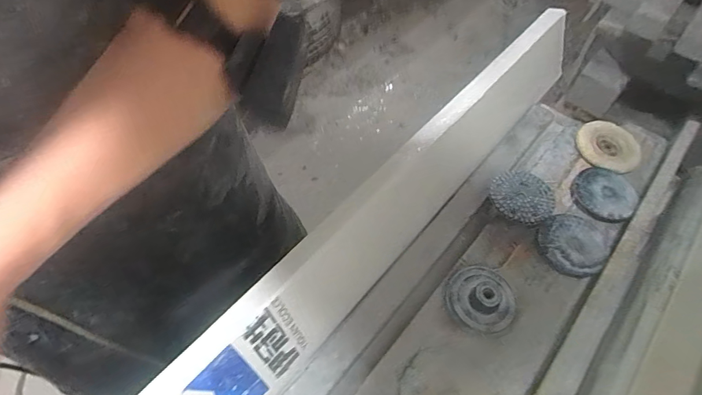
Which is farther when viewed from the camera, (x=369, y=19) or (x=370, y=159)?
(x=369, y=19)

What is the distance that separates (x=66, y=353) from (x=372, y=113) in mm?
1205

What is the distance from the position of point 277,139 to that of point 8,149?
3.896ft

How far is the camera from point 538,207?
19.66 inches

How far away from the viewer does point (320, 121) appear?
1.486 metres

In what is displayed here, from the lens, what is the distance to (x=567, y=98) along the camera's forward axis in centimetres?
133.0

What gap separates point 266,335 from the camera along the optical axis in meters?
0.376

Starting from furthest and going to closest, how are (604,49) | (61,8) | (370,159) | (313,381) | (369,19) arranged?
(369,19) → (370,159) → (604,49) → (313,381) → (61,8)

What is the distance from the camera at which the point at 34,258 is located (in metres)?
0.234

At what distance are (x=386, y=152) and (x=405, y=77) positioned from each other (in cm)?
38.9

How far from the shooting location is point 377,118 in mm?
1518

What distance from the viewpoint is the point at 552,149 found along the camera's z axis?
0.589 meters

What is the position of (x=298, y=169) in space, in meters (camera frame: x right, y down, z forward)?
(-0.175, -0.091, 1.384)

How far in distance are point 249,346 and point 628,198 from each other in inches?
18.82

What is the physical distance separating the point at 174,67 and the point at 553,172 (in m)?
0.492

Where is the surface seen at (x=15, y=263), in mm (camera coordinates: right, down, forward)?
(-181, 35, 226)

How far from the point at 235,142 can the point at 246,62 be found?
10.99 inches

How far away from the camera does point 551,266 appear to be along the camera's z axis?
487 mm

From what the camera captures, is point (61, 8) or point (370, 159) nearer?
point (61, 8)

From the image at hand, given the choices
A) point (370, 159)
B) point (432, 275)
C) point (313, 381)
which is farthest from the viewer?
point (370, 159)

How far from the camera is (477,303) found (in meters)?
0.444

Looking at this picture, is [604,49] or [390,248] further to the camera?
[604,49]

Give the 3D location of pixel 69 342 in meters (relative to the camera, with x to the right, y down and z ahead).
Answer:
(-0.345, 0.177, 0.514)
